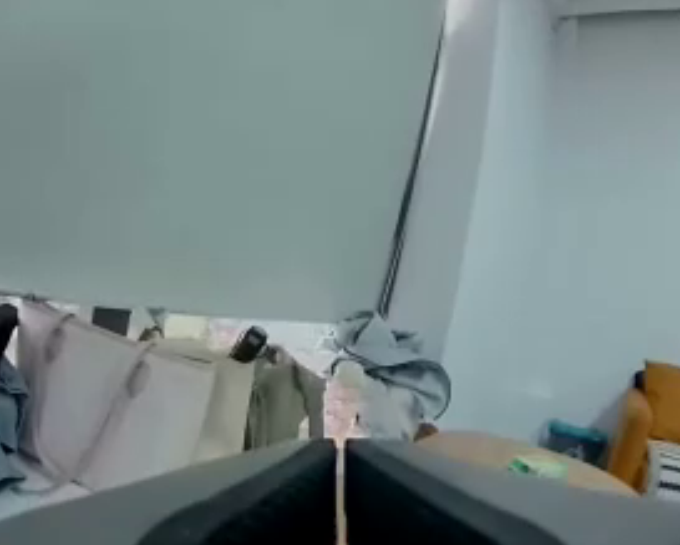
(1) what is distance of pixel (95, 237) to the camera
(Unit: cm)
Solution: 60.3 cm
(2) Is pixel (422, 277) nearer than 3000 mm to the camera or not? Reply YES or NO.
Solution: YES
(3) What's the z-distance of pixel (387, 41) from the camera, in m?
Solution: 1.119 m
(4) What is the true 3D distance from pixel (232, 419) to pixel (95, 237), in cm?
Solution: 40.4 cm
